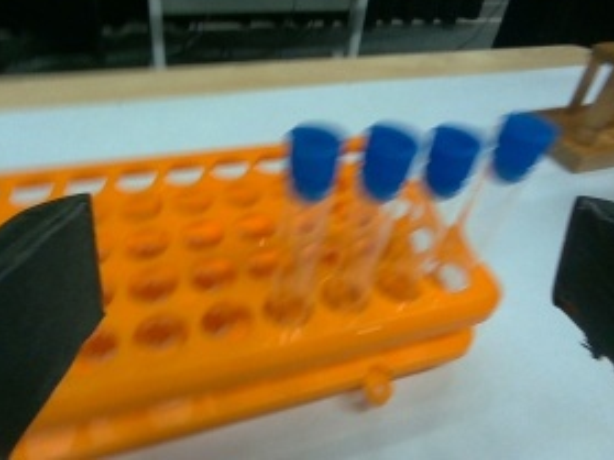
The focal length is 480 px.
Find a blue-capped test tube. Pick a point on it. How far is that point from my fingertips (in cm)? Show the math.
Where the fingertips would meet: pixel (322, 228), depth ≈ 11.4 cm
Blue-capped test tube: pixel (311, 139), depth ≈ 13.4 cm
Forward = object depth - fingertip depth = 13.4 - 11.4 = 2.0 cm
Right of the fingertips ≈ -0.1 cm
Down from the fingertips ≈ -2.3 cm
Total distance = sqrt(forward^2 + right^2 + down^2) = sqrt(2.0^2 + (-0.1)^2 + (-2.3)^2) = 3.0 cm
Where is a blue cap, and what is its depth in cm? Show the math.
Location: (454, 146)
Opposite edges: (443, 197), (459, 129)
Span in pixels = sqrt((459 - 443)^2 + (197 - 129)^2) = 70 px
Physical span ≈ 2.2 cm
Depth = focal length * physical span / span in pixels = 480 * 2.2 / 70 = 15.1 cm
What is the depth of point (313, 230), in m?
0.148
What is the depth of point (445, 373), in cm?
21.2
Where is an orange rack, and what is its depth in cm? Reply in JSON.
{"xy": [190, 364], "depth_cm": 15.2}
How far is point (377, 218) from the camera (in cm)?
14.9
